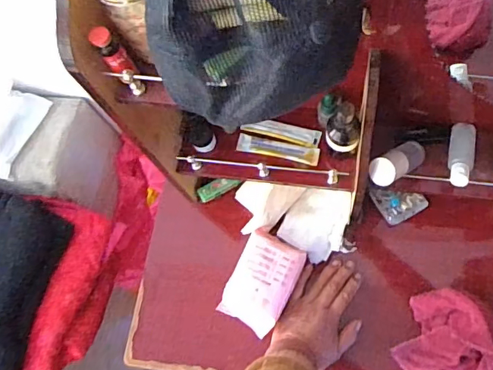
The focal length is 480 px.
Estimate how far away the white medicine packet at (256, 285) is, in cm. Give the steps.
Endpoints: (281, 240), (241, 322)
True size: about 13.4 cm
Size in pixels = sqrt((281 - 241)^2 + (322 - 240)^2) = 91 px
Distance from the camera = focal length * true size / size in pixels = 480 * 13.4 / 91 = 70.7 cm
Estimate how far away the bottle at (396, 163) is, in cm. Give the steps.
Endpoints: (369, 179), (424, 148)
True size: about 8.5 cm
Size in pixels = sqrt((424 - 369)^2 + (179 - 148)^2) = 63 px
Distance from the camera = focal length * true size / size in pixels = 480 * 8.5 / 63 = 64.8 cm
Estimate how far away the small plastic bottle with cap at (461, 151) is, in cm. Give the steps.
Endpoints: (464, 122), (458, 187)
True size: about 9.0 cm
Size in pixels = sqrt((464 - 458)^2 + (187 - 122)^2) = 65 px
Distance from the camera = focal length * true size / size in pixels = 480 * 9.0 / 65 = 66.5 cm
